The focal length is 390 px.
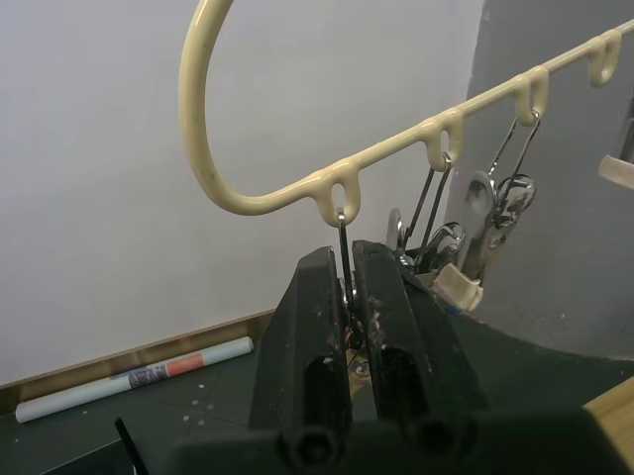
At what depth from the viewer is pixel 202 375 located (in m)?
1.03

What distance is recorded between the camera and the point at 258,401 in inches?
2.54

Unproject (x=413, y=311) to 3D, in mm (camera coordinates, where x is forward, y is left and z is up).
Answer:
(72, -18, -14)

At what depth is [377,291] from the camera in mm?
76

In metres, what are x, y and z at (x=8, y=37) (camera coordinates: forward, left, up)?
(0.603, 0.488, 0.317)

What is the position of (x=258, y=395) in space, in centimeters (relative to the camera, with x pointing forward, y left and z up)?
(6.5, 1.0, -2.6)

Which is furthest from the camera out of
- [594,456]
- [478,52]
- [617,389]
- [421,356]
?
[478,52]

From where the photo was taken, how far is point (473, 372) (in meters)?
0.07

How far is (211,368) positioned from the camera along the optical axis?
1048 mm

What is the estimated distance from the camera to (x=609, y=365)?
901mm

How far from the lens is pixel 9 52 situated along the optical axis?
0.61m

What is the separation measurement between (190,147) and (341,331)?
1.98 inches

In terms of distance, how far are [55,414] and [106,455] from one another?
0.783 ft

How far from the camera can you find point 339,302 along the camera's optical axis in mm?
78

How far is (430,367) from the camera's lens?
0.06m

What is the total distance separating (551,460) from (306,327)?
0.04 meters

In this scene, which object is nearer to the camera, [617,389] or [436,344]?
[436,344]

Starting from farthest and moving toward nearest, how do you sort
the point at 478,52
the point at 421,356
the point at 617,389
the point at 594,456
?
the point at 478,52 → the point at 617,389 → the point at 421,356 → the point at 594,456

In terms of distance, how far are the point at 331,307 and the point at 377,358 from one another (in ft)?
0.04

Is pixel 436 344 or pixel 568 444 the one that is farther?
pixel 436 344

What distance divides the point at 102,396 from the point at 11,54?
0.77m

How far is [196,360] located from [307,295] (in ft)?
3.47

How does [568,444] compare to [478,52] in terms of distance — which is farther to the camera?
[478,52]
